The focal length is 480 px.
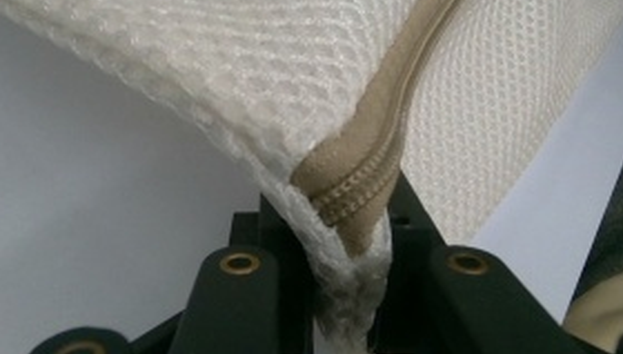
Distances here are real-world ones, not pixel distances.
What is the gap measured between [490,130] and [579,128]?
6.3cm

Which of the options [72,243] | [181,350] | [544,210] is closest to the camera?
[181,350]

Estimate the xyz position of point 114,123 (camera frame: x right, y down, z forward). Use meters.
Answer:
(-0.051, -0.014, 0.122)

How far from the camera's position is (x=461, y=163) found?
0.436 feet

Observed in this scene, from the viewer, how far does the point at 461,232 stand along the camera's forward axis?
12.6cm

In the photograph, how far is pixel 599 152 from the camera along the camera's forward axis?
0.601ft

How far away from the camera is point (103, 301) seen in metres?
0.111

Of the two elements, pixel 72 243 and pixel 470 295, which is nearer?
pixel 470 295

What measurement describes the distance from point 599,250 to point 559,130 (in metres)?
0.098

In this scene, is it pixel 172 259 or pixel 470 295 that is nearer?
pixel 470 295

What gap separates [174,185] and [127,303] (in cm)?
3.0

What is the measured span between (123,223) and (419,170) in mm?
76

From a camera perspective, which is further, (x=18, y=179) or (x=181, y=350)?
(x=18, y=179)

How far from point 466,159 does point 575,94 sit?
0.293 feet

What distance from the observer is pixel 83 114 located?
129mm

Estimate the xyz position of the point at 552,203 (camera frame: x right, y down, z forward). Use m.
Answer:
(0.078, 0.009, 0.163)

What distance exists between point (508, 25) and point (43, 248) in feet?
0.512

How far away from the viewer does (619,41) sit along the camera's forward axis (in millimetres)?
223

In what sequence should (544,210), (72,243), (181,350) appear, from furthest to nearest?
(544,210)
(72,243)
(181,350)

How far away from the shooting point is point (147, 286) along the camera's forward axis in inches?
4.58

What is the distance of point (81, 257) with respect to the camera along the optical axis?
0.370ft

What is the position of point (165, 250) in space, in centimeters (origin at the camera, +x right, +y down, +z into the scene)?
(-3.7, 1.9, 12.2)

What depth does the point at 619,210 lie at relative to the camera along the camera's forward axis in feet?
0.830
